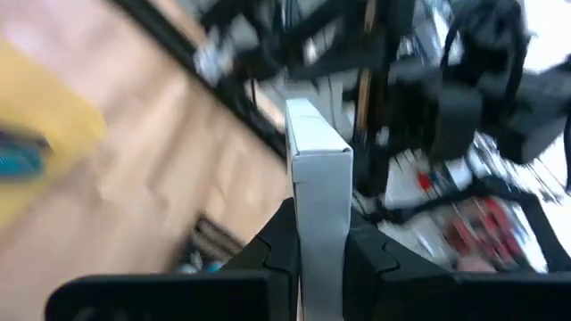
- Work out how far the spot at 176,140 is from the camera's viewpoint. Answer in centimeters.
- roughly 48.2 centimeters
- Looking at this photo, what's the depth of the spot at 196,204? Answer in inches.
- roughly 18.0 inches
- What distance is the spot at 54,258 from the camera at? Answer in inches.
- roughly 11.2 inches
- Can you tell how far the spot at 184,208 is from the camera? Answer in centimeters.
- roughly 43.5 centimeters
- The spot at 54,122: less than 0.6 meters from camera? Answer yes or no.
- yes
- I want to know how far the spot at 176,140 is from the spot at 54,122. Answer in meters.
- roughly 0.168 meters
